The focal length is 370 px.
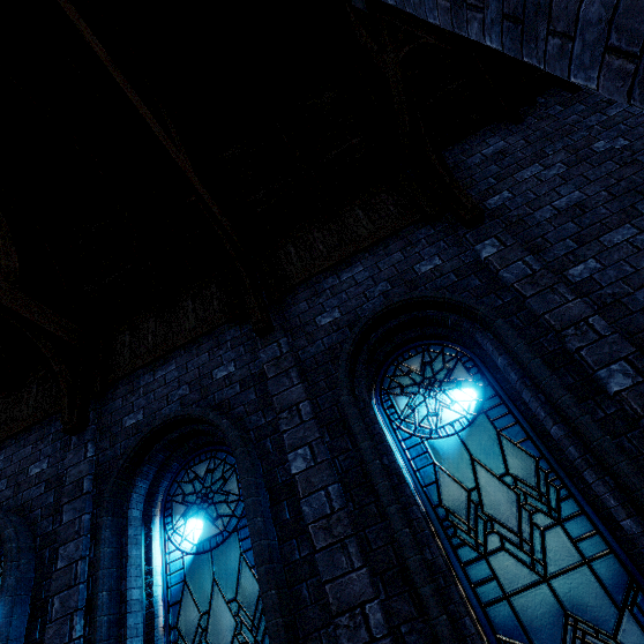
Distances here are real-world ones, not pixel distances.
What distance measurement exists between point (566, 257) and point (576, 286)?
41 cm

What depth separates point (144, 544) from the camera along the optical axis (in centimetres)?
427

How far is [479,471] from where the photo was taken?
11.7 ft

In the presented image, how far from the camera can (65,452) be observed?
5.12m

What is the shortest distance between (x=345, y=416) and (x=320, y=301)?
176cm

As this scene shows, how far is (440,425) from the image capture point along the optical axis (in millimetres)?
3943

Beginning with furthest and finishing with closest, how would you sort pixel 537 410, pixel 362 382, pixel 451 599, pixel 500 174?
pixel 500 174 → pixel 362 382 → pixel 537 410 → pixel 451 599

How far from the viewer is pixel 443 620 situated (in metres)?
2.56

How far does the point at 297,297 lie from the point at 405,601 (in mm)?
3622

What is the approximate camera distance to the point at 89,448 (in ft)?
16.1

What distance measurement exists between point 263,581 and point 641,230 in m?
5.14

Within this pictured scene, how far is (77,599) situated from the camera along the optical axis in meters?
3.80

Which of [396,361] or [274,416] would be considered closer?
[274,416]

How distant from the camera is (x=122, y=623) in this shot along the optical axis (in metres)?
3.52

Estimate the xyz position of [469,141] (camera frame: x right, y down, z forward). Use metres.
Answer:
(2.26, -2.76, 5.75)

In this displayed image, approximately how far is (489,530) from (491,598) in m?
0.52

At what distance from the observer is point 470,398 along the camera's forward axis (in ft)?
13.1

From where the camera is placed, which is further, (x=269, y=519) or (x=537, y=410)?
(x=269, y=519)

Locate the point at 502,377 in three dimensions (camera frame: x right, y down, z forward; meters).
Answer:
(1.93, 0.61, 3.89)

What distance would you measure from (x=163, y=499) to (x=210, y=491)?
0.69 metres

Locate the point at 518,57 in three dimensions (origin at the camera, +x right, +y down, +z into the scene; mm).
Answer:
(1224, -1638, 2337)

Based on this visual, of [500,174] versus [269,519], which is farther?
[500,174]

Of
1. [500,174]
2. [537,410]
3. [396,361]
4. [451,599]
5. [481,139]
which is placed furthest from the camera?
[481,139]
